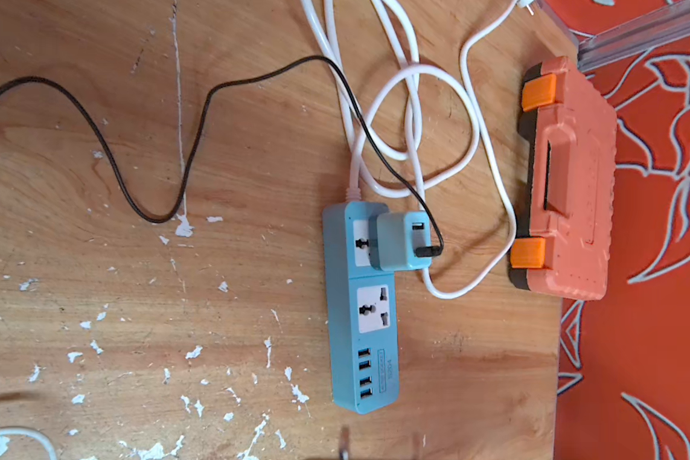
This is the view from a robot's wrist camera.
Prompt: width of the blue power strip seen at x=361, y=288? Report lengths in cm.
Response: 6cm

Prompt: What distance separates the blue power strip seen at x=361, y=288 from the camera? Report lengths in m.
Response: 0.32m

